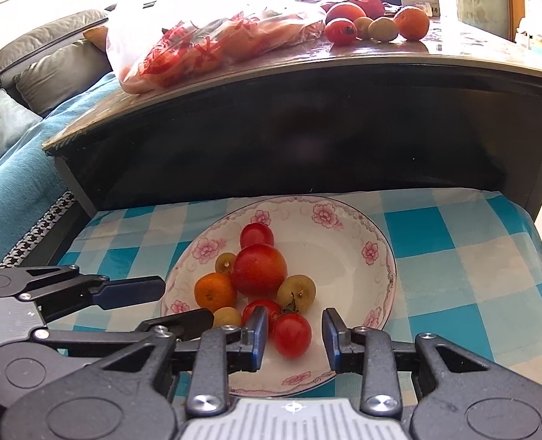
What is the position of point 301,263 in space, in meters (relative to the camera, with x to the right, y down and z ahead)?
(0.025, 0.036, 0.245)

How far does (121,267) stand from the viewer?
317 mm

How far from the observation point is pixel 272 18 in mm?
264

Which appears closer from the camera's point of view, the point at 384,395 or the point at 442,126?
the point at 384,395

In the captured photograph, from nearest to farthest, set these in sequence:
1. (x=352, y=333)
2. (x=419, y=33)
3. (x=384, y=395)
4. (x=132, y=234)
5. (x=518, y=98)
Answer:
(x=384, y=395)
(x=352, y=333)
(x=518, y=98)
(x=419, y=33)
(x=132, y=234)

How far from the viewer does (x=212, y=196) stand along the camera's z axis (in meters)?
0.354

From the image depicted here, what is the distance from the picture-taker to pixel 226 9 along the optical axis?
0.836 ft

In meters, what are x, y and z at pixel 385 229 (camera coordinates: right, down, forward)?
(0.103, 0.007, 0.256)

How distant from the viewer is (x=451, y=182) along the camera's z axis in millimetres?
263

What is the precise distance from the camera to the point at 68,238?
1.421ft

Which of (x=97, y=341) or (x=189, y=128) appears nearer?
(x=97, y=341)

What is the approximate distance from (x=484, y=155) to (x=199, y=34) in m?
0.297

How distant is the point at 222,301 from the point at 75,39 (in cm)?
150.2

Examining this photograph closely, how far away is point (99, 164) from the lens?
35.4 cm

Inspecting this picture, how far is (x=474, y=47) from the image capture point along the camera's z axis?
0.198 meters

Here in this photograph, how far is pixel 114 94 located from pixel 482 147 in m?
0.515

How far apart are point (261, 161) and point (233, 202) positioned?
0.211ft

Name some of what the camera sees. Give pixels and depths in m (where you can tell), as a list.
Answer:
- cherry tomato (292, 334): 0.178 m
- teal throw (15, 173)
